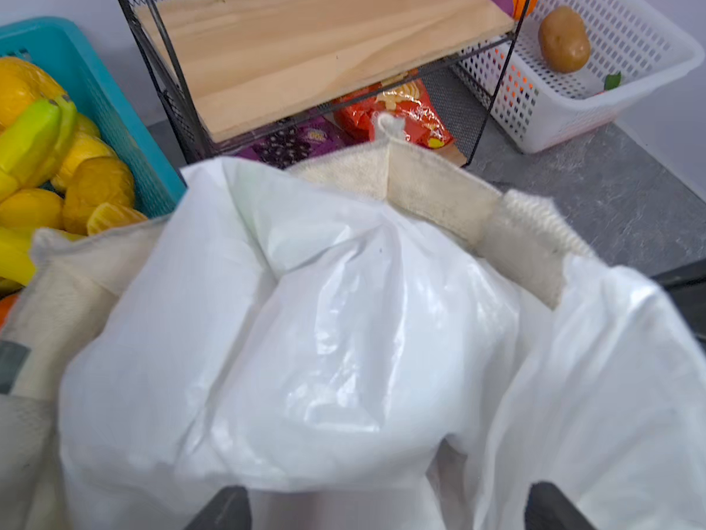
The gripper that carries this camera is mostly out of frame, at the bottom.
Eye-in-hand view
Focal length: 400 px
To center on the red snack bag at pixel (406, 102), the arm must translate right.
The along-axis distance from the fingertips to the red snack bag at pixel (406, 102) works out to 17.1 in.
Judging by the wrist camera, the tool tip reaches alignment with the red snack bag at pixel (406, 102) by moving up.
